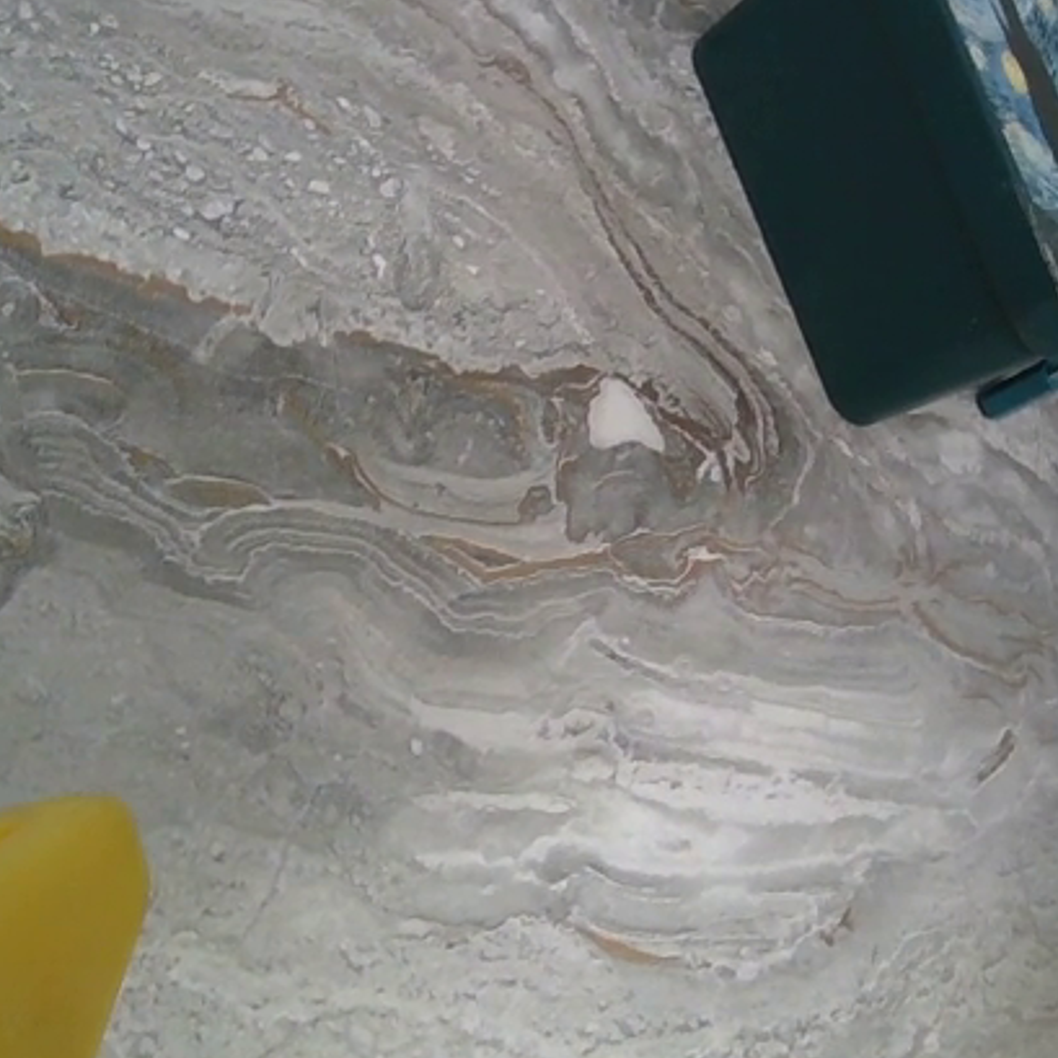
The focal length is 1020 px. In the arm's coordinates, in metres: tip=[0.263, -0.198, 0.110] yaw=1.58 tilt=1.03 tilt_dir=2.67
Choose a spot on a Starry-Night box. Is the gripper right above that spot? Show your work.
Starry-Night box: at (1007, 109)
Spot straight below the gripper: (281, 878)
Error right in the picture ≈ 0.119 m
Error up in the picture ≈ 0.168 m
Picture right, in the arm's axes = (cos(yaw), sin(yaw)) = (cos(1.58), sin(1.58)) = (-0.009, 1.000)
Picture up, in the arm's axes = (-sin(yaw), cos(yaw)) = (-1.000, -0.009)
Move = error right · picture right + error up · picture up = 0.119 · (-0.009, 1.000) + 0.168 · (-1.000, -0.009) = (-0.169, 0.117) m
Target = tip + move = (0.263, -0.198) + (-0.169, 0.117) = (0.094, -0.081) m
Distance to move = √((-0.169)² + 0.117²) = 0.206 m
Lined up (within 0.02 m)? 0.206 ≥ 0.02, so no
